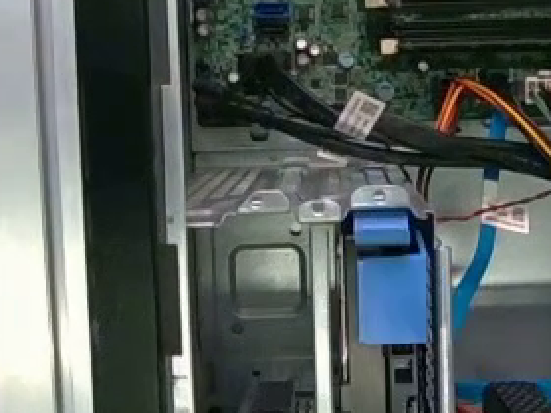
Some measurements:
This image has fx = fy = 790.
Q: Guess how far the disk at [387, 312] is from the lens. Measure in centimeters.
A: I'd say 23.7cm.
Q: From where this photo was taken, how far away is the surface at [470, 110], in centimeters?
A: That's 34.0cm.
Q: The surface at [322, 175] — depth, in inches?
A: That's 11.9in.
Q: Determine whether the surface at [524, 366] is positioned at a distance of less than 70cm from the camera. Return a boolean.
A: True
